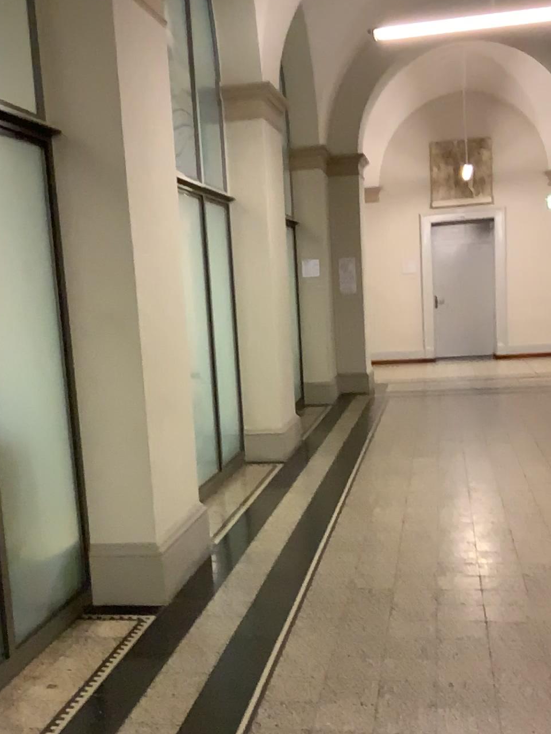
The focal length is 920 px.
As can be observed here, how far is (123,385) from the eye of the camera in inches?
164

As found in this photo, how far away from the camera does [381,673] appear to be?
10.8 ft

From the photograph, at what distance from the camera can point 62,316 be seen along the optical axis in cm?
422

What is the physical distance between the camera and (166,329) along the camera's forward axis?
4510mm

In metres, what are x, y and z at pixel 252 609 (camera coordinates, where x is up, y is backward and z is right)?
(-1.08, -4.03, -0.10)

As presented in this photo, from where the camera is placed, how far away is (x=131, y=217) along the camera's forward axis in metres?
4.21

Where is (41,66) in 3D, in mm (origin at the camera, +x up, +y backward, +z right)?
(1312, -4074, -1026)

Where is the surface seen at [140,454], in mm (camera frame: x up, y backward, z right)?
(-403, -4198, -622)

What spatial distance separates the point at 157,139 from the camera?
452 centimetres

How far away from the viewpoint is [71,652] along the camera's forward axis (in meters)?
3.67

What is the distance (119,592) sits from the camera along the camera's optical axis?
419 cm

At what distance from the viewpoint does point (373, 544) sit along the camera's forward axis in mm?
4867

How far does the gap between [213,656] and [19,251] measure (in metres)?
1.86
